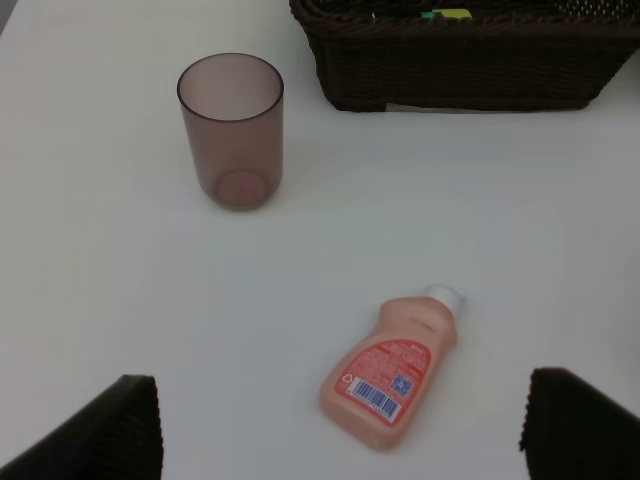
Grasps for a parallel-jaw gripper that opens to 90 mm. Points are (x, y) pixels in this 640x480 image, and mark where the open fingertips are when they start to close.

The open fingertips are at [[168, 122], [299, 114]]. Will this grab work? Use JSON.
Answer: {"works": true}

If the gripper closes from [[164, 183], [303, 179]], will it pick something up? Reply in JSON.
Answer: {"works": false, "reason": "misses"}

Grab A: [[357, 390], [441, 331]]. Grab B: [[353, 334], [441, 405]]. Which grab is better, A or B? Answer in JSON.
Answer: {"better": "B", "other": "too_narrow"}

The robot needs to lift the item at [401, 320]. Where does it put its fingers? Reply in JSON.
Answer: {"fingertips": [[354, 330], [450, 390]]}

